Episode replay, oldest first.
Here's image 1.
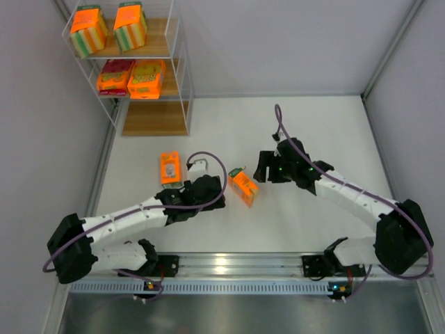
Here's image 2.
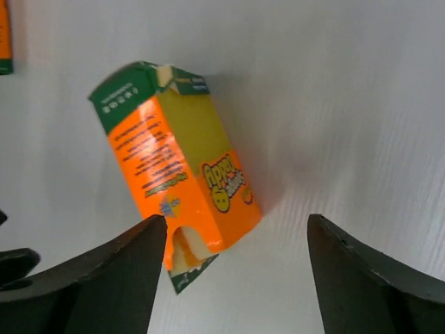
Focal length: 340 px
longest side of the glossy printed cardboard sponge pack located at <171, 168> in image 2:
11.5 centimetres
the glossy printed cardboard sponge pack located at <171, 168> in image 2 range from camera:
18.7 centimetres
